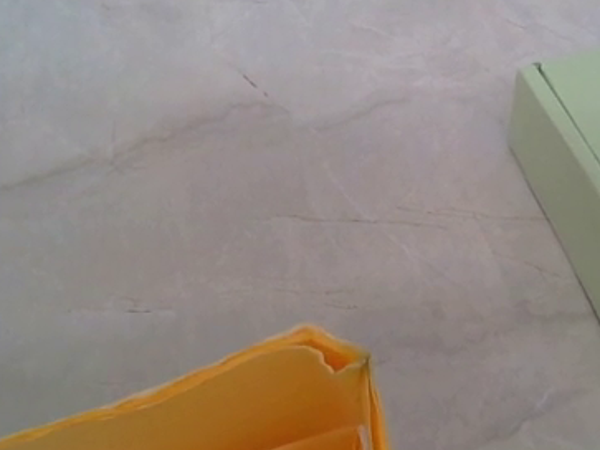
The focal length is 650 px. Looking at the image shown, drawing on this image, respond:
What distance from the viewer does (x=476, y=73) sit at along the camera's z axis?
28.0 cm

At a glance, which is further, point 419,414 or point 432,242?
point 432,242

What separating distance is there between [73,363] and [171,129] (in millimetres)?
106

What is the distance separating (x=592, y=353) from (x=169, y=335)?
144 mm

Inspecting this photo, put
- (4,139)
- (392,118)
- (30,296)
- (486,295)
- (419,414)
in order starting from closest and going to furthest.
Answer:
(419,414) → (486,295) → (30,296) → (392,118) → (4,139)

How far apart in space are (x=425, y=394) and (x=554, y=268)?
66 millimetres

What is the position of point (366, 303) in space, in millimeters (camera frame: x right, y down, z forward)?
(23, 28, 226)

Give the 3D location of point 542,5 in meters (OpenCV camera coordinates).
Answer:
(0.112, -0.100, 0.298)

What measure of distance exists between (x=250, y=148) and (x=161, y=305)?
7.6 cm

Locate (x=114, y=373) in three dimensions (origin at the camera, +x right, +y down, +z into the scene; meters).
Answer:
(-0.063, 0.051, 0.224)

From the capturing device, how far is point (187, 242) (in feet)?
0.82

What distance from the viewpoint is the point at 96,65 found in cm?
31.2

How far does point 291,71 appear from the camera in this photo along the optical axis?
0.29 metres

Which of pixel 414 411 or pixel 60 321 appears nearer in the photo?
pixel 414 411

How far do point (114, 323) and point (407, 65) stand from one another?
16.2 cm

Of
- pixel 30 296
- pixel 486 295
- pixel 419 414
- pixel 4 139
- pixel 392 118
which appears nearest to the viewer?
pixel 419 414

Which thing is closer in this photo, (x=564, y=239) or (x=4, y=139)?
(x=564, y=239)

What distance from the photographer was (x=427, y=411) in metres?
0.20

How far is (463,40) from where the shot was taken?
0.958 feet

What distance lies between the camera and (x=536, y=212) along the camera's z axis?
0.24 metres

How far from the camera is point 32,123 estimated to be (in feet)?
0.97

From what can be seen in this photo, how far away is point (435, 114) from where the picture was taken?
27.0 cm

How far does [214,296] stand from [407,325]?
0.229 ft
